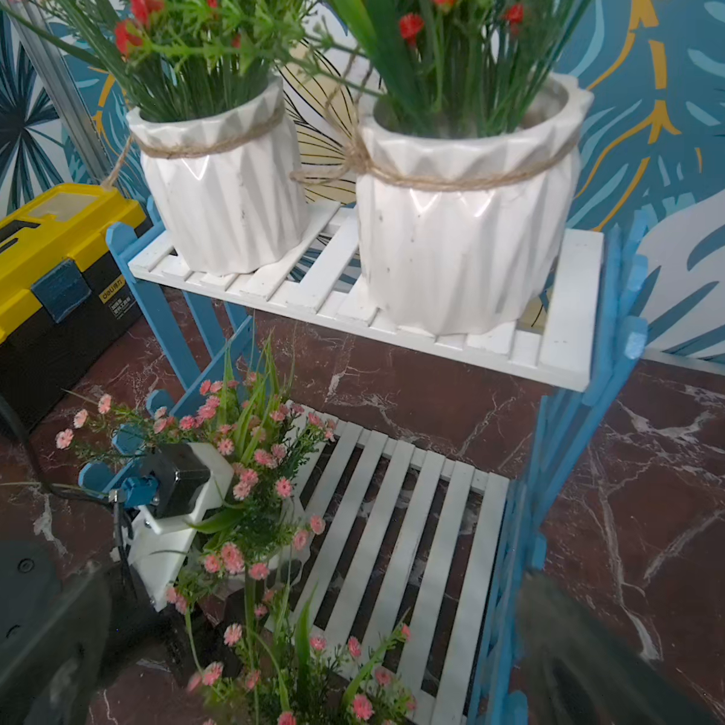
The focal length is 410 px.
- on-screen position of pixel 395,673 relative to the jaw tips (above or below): Below
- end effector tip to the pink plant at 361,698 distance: 162 mm
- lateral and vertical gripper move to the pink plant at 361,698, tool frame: Right by 26 mm and down by 151 mm
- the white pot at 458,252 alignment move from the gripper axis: Right by 56 mm and up by 52 mm
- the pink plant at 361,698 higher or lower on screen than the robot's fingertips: Lower
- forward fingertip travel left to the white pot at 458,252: 96 mm
